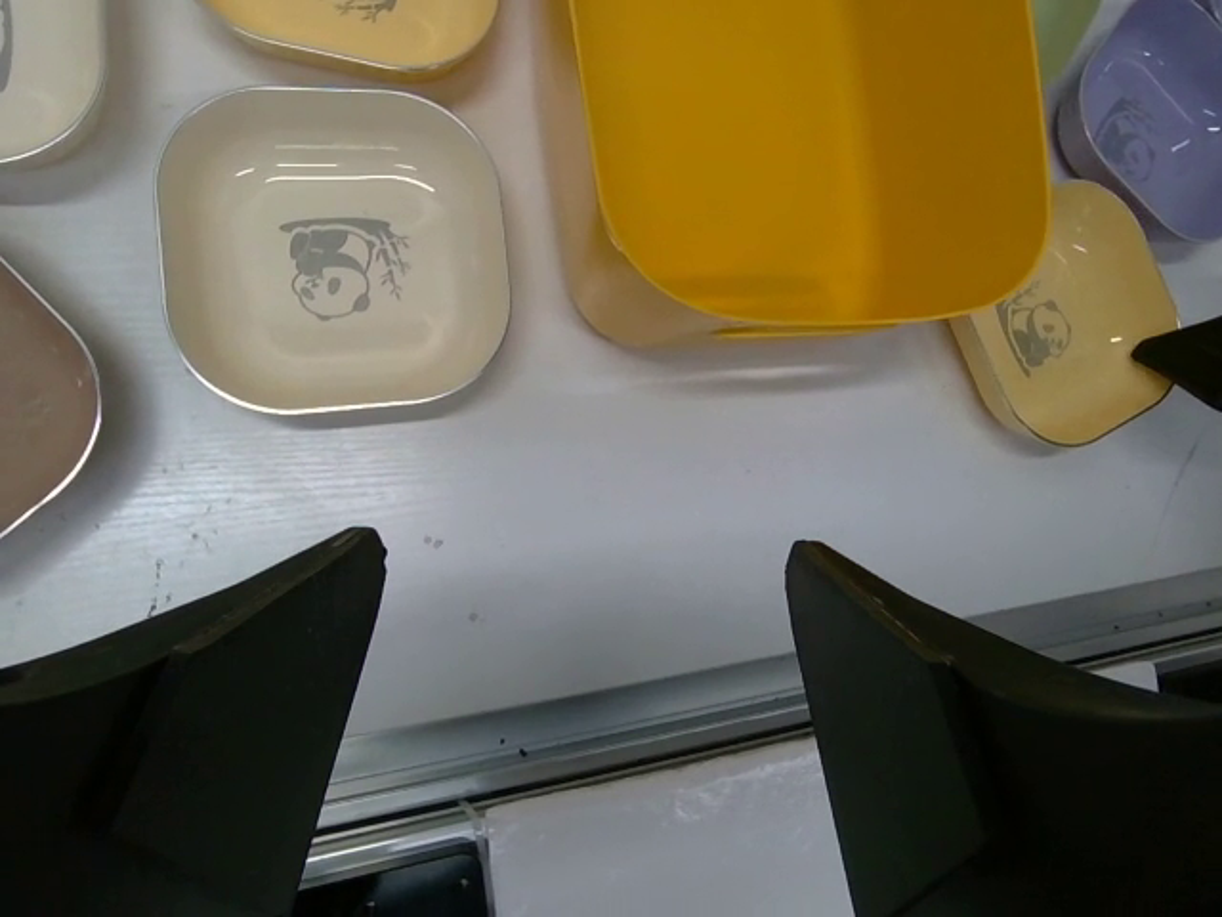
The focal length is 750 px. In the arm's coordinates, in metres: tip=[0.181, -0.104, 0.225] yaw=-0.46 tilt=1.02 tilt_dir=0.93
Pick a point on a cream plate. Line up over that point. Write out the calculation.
Cream plate: pixel (52, 39)
Going straight down, the gripper lands at: (473, 549)
Error right in the image ≈ -0.191 m
Error up in the image ≈ 0.223 m
Image right, in the arm's axes = (cos(yaw), sin(yaw)) = (cos(-0.46), sin(-0.46)) = (0.896, -0.444)
Image up, in the arm's axes = (-sin(yaw), cos(yaw)) = (0.444, 0.896)
Move = error right · image right + error up · image up = -0.191 · (0.896, -0.444) + 0.223 · (0.444, 0.896) = (-0.072, 0.285) m
Goal = tip + move = (0.181, -0.104) + (-0.072, 0.285) = (0.109, 0.181) m
Distance to move = √((-0.072)² + 0.285²) = 0.294 m
Lined up to begin with (within 0.02 m)? 0.294 ≥ 0.02, so no
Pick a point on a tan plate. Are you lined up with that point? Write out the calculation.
Tan plate: pixel (1051, 352)
Going straight down, the gripper lands at: (473, 549)
Error right in the image ≈ 0.348 m
Error up in the image ≈ 0.122 m
Image right, in the arm's axes = (cos(yaw), sin(yaw)) = (cos(-0.46), sin(-0.46)) = (0.896, -0.444)
Image up, in the arm's axes = (-sin(yaw), cos(yaw)) = (0.444, 0.896)
Move = error right · image right + error up · image up = 0.348 · (0.896, -0.444) + 0.122 · (0.444, 0.896) = (0.366, -0.045) m
Goal = tip + move = (0.181, -0.104) + (0.366, -0.045) = (0.547, -0.149) m
Distance to move = √(0.366² + (-0.045)²) = 0.369 m
Lined up (within 0.02 m)? 0.369 ≥ 0.02, so no
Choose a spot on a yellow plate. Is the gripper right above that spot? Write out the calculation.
Yellow plate: pixel (401, 39)
Going straight down, the gripper lands at: (473, 549)
Error right in the image ≈ -0.043 m
Error up in the image ≈ 0.251 m
Image right, in the arm's axes = (cos(yaw), sin(yaw)) = (cos(-0.46), sin(-0.46)) = (0.896, -0.444)
Image up, in the arm's axes = (-sin(yaw), cos(yaw)) = (0.444, 0.896)
Move = error right · image right + error up · image up = -0.043 · (0.896, -0.444) + 0.251 · (0.444, 0.896) = (0.073, 0.244) m
Goal = tip + move = (0.181, -0.104) + (0.073, 0.244) = (0.254, 0.140) m
Distance to move = √(0.073² + 0.244²) = 0.255 m
Lined up (within 0.02 m)? 0.255 ≥ 0.02, so no
